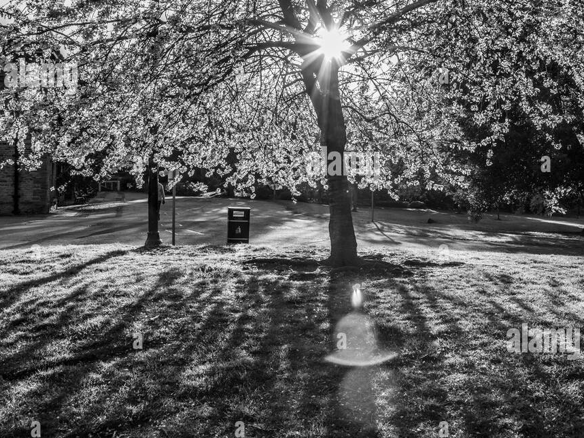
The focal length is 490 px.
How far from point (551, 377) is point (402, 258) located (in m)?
8.33

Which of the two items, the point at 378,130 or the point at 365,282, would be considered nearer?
the point at 365,282

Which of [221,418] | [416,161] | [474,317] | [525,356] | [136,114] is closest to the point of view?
[221,418]

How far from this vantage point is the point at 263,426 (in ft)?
13.6

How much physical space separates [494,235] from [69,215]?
2496cm

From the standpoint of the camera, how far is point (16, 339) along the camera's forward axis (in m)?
6.52

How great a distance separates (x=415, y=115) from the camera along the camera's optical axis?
12377 mm

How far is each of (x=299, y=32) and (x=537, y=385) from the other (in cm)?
743

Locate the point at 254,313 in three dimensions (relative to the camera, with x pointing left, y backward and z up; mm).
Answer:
(534, -7487, -1409)

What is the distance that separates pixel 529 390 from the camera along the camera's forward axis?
15.0ft

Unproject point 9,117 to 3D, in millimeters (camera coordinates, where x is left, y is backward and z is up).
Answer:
(3907, -7221, 1429)

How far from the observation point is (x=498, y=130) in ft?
33.5

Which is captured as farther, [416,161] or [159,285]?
[416,161]

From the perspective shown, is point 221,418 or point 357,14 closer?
point 221,418

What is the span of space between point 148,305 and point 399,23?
6629mm

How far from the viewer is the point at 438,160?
1210 centimetres

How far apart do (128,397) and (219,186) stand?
10.7 metres

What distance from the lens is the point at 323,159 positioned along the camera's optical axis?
1257 cm

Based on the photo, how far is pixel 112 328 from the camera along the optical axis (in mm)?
6879

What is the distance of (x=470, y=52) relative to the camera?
8.81 meters

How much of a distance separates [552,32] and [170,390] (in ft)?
23.3

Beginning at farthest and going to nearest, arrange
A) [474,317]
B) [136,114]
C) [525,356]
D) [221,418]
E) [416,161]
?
1. [416,161]
2. [136,114]
3. [474,317]
4. [525,356]
5. [221,418]

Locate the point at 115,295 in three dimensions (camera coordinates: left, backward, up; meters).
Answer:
(2.92, -8.65, -1.27)
